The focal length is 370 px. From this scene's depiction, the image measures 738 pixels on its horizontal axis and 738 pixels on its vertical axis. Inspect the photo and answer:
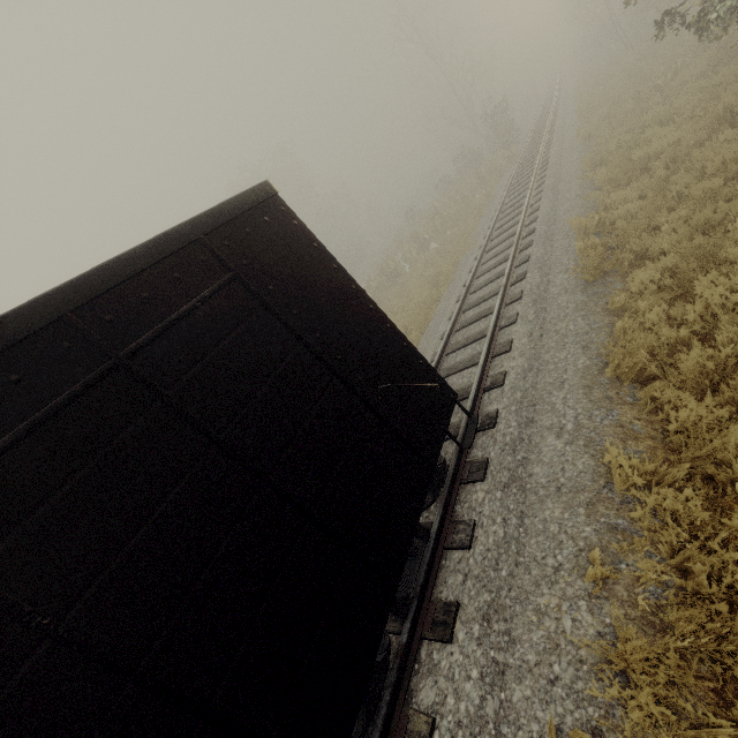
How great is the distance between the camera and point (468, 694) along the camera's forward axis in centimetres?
351

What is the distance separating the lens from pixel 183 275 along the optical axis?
3184 mm

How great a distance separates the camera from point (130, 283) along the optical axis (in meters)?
2.87

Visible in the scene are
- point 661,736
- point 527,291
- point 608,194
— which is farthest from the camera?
point 608,194

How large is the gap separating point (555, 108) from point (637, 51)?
21.3 feet

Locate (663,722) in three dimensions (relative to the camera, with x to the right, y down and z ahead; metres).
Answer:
(2.18, 2.61, 2.73)

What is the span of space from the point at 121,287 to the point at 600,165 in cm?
1586

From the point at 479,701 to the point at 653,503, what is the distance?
253 cm

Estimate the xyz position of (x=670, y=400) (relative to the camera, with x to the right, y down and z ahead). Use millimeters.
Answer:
(3853, 405, 4715)

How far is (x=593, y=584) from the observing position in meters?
3.59

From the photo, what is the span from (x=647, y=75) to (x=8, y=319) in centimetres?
2606

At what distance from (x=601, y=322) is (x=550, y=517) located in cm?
389

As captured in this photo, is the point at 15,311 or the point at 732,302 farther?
the point at 732,302

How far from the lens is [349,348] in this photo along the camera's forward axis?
4.18 meters

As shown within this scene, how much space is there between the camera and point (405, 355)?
15.7 ft

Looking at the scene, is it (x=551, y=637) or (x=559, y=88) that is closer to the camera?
(x=551, y=637)

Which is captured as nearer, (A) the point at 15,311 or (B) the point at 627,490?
(A) the point at 15,311

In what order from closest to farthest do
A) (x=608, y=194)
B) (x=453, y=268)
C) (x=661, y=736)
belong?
1. (x=661, y=736)
2. (x=608, y=194)
3. (x=453, y=268)

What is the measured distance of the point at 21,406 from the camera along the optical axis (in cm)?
221

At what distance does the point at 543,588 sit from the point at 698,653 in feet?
4.02

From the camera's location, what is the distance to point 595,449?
15.4 feet

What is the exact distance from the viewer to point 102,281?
8.84ft
